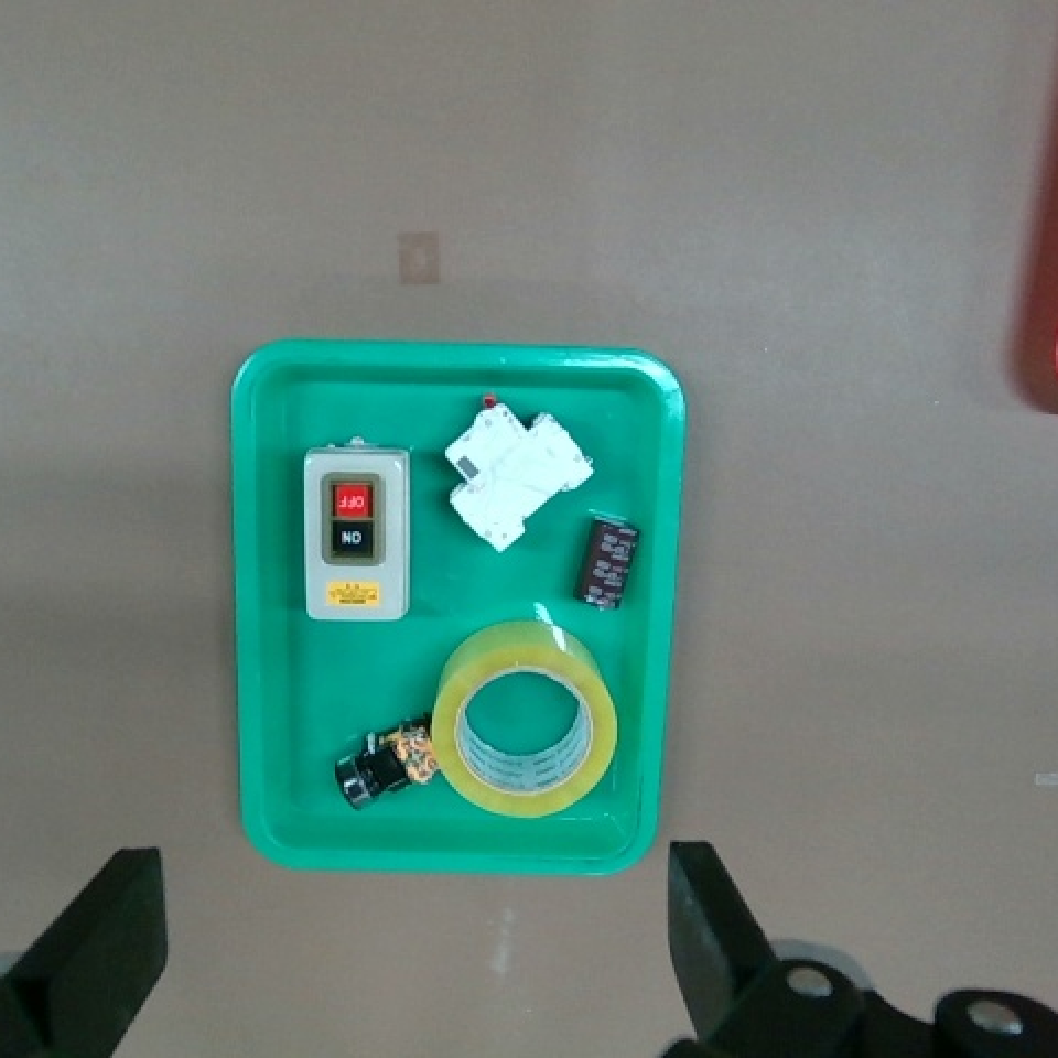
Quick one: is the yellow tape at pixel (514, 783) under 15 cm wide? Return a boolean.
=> True
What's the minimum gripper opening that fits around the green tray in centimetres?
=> 26 cm.
